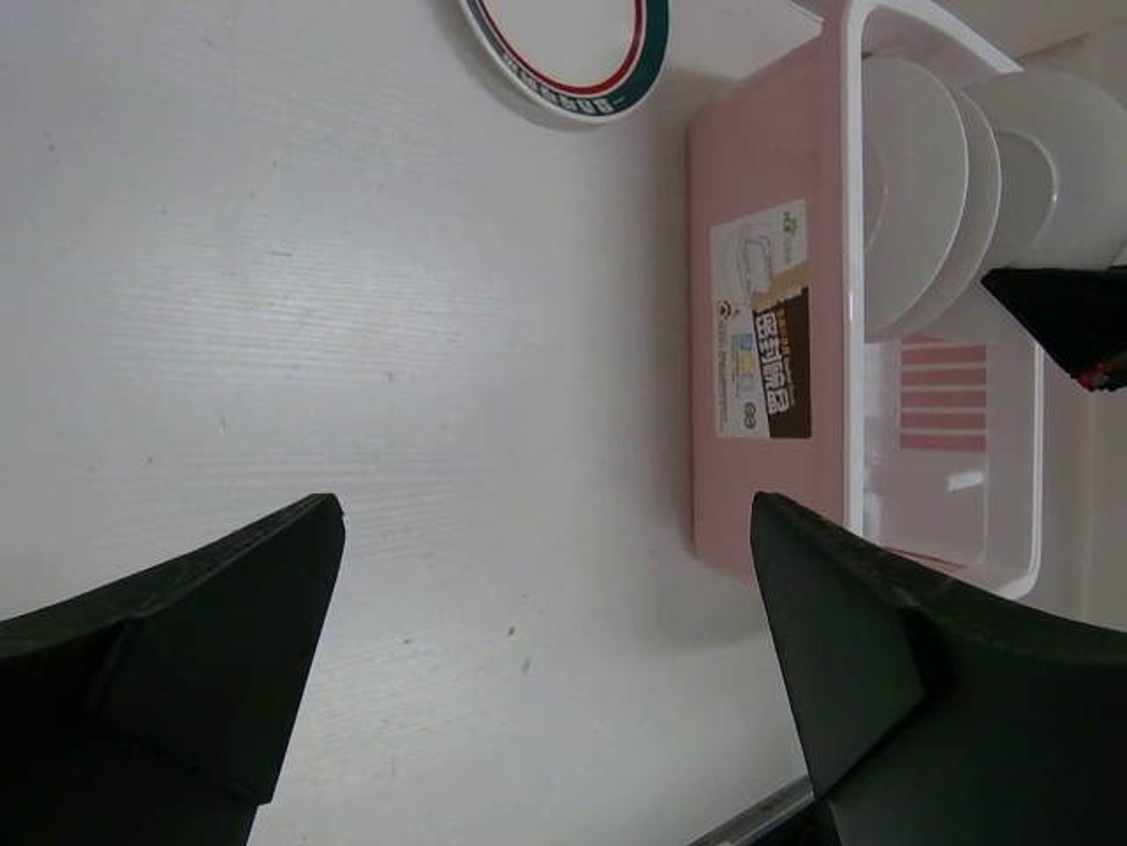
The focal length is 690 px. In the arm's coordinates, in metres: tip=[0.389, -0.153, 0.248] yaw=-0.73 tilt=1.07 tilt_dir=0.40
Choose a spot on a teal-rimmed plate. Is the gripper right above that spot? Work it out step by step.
Teal-rimmed plate: at (564, 53)
Where the gripper would land: (258, 478)
Offset right in the image ≈ 0.177 m
Offset up in the image ≈ 0.266 m
Image right, in the arm's axes = (cos(yaw), sin(yaw)) = (cos(-0.73), sin(-0.73)) = (0.745, -0.667)
Image up, in the arm's axes = (-sin(yaw), cos(yaw)) = (0.667, 0.745)
Move = offset right × image right + offset up × image up = 0.177 × (0.745, -0.667) + 0.266 × (0.667, 0.745) = (0.309, 0.080) m
Target = tip + move = (0.389, -0.153) + (0.309, 0.080) = (0.698, -0.073) m
Length of the move = √(0.309² + 0.080²) = 0.319 m
Lined up (within 0.02 m)? 0.319 ≥ 0.02, so no
